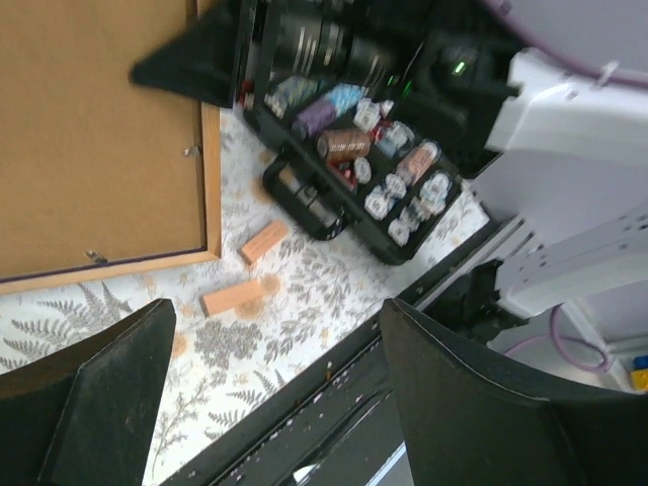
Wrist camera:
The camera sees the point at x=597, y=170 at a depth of 74.8 centimeters.
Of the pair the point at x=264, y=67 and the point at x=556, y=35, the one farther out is the point at x=556, y=35.
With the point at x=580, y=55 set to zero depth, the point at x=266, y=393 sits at -16.8 centimeters.
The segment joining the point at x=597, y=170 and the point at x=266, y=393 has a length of 63.9 centimeters.
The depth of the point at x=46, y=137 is 33.4 centimeters.
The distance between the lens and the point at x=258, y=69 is 31.2 centimeters.
